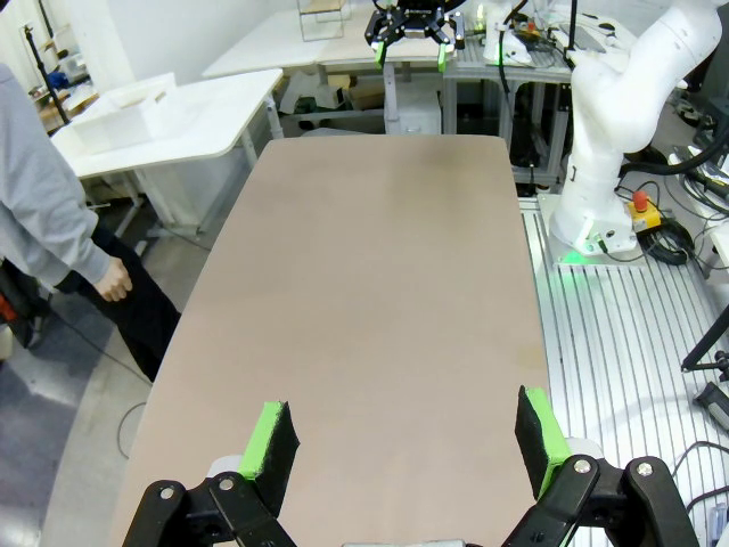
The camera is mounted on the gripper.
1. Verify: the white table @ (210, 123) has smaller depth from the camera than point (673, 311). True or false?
false
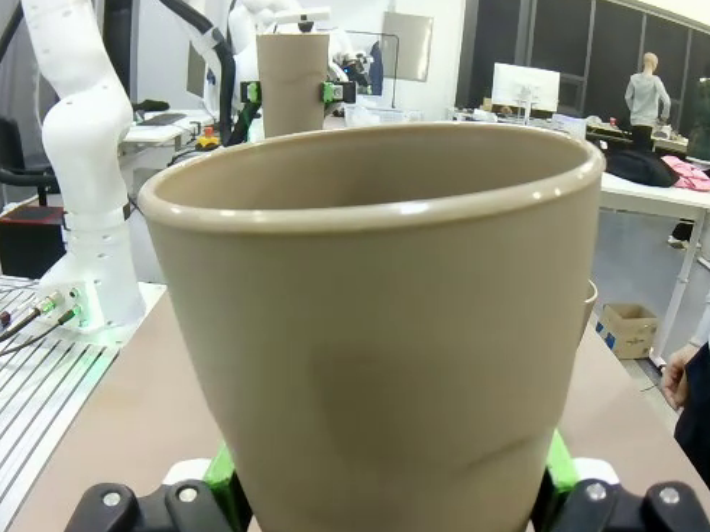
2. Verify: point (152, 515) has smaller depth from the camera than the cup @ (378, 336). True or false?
false
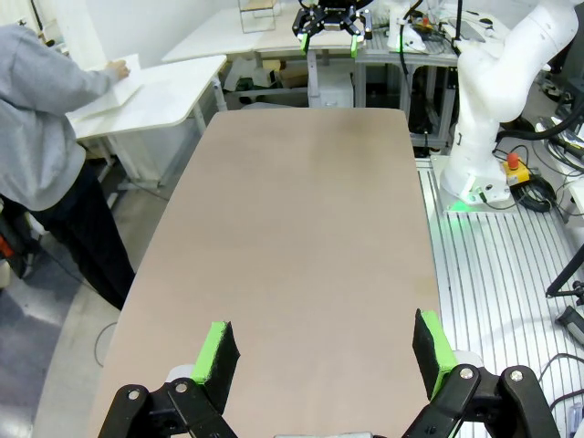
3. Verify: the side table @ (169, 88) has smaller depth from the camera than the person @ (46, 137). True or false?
false
